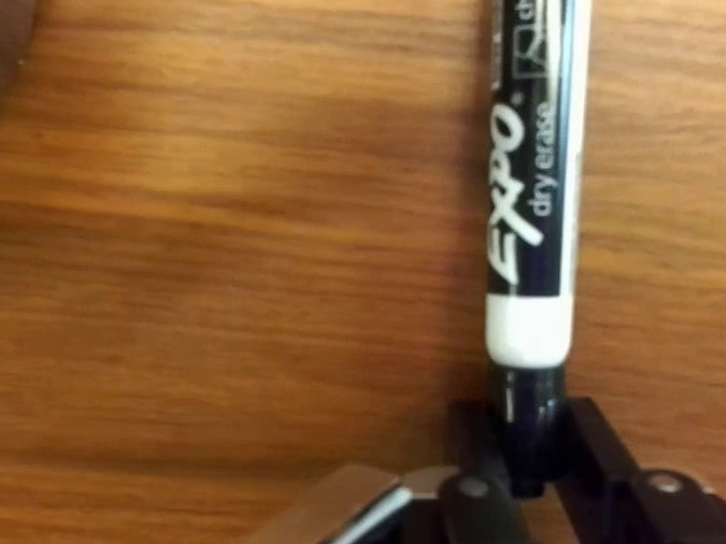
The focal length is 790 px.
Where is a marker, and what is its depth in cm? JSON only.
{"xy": [551, 145], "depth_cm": 15.0}
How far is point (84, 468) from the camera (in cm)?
18.6
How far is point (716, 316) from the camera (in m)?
0.18
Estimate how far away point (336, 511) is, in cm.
11.9
